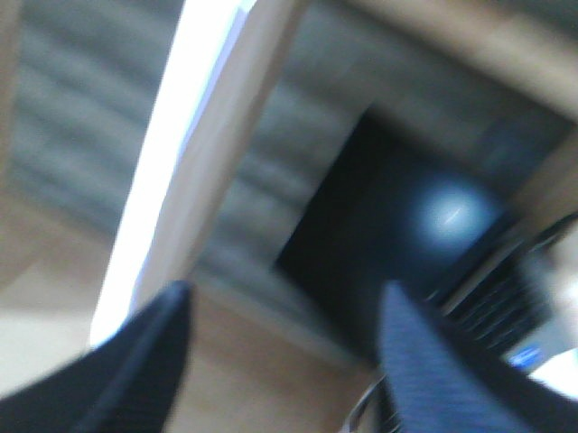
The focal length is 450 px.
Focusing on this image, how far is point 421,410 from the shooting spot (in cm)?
9.7

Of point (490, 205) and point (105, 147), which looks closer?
point (490, 205)

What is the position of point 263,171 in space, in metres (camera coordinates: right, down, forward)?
(-0.040, -0.054, 0.777)

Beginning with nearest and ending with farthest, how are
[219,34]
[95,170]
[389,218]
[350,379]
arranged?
[219,34] < [389,218] < [350,379] < [95,170]

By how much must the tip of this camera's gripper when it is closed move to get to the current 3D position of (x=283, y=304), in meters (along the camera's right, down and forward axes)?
(-0.006, 0.152, 0.676)

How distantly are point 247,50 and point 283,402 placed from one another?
479 mm

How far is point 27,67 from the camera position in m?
0.747

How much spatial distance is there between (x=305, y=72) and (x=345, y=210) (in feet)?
0.728

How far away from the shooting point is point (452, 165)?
1.656ft

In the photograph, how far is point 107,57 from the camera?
0.798 m

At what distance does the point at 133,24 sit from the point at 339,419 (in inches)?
28.00

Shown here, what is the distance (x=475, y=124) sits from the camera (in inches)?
25.87

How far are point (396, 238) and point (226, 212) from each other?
1.380ft

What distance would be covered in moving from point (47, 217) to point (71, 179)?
0.120 m

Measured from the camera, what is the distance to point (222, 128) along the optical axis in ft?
1.311

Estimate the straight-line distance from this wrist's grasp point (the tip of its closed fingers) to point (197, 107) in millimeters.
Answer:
189

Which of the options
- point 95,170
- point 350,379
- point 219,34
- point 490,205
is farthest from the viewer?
point 95,170

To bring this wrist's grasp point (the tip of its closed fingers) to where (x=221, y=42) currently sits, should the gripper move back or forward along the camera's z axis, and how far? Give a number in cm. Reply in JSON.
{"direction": "forward", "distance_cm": 12.9}

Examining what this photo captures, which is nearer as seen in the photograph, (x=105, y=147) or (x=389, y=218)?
(x=389, y=218)

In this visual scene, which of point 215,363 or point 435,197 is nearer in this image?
point 435,197

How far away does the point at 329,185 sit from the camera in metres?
0.623

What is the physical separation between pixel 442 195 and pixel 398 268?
0.118 meters

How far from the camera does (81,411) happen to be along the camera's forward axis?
62 millimetres

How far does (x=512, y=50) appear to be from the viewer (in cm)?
31.4

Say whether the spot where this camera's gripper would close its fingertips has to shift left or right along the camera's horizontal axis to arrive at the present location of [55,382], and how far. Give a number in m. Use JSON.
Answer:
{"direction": "left", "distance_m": 0.036}

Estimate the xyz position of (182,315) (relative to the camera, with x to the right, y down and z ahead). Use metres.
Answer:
(-0.026, 0.029, 0.114)

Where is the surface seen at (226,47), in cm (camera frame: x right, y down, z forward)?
(-3.5, -9.0, 25.9)
